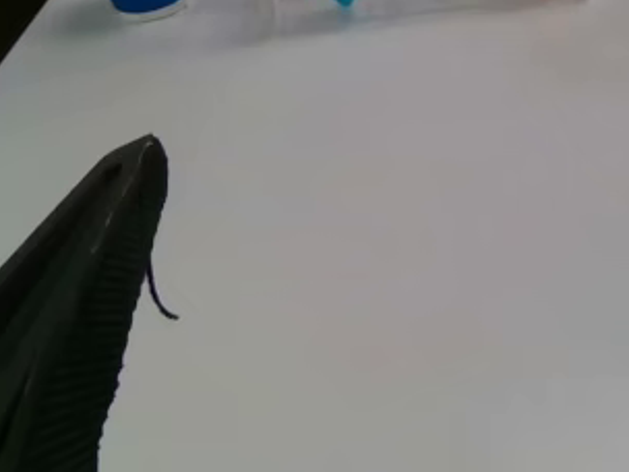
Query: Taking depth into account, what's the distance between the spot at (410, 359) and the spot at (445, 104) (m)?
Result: I'd say 0.177 m.
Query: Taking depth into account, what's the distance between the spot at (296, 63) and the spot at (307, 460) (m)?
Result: I'd say 0.280 m.
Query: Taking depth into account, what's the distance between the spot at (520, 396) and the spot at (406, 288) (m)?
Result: I'd say 0.068 m.
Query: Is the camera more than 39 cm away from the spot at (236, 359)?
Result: No.
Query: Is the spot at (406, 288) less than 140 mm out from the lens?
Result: No.
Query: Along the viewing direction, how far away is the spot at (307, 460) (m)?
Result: Maybe 0.246 m.
